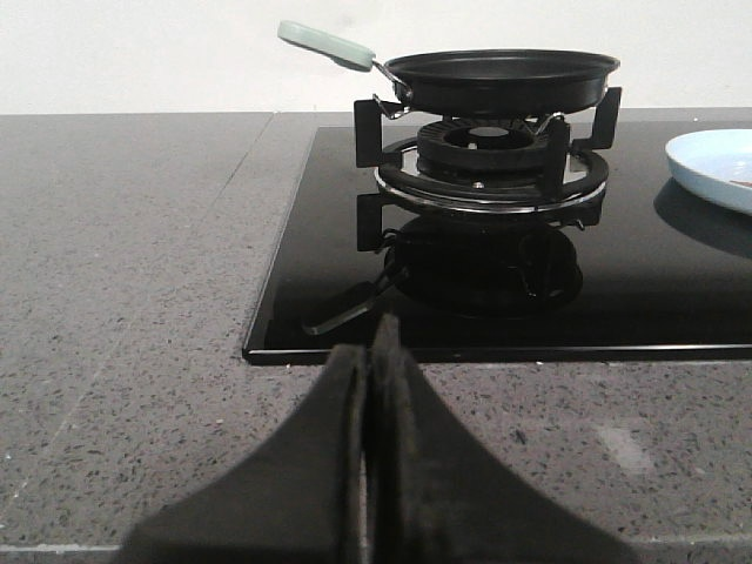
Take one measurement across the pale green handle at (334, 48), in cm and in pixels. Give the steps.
Physical size ≈ 6.3 cm
Opposite edges: (279, 28), (373, 63)
Apparent size = √((373 - 279)² + (63 - 28)²) = 100 px
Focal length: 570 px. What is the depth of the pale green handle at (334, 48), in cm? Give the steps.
Distance = focal length · physical size / apparent size = 570 · 6.3 / 100 = 35.9 cm
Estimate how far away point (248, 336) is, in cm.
25.8
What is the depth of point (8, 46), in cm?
65.9
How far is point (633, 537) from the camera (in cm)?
16.9
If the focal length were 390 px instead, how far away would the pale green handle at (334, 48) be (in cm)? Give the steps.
Distance = focal length · physical size / apparent size = 390 · 6.3 / 100 = 24.6 cm
